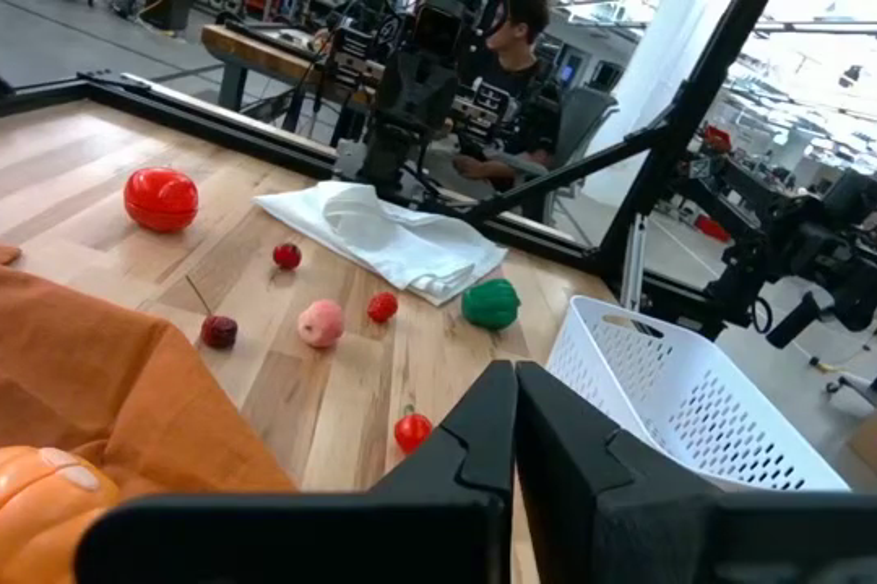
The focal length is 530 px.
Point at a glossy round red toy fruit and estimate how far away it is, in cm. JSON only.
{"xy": [158, 187], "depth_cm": 41.0}
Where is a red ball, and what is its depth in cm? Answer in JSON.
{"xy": [285, 253], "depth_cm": 44.7}
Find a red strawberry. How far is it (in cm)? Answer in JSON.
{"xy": [382, 309], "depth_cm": 43.9}
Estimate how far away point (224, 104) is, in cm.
147.9
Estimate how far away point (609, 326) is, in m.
0.41
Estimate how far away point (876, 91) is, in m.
3.49
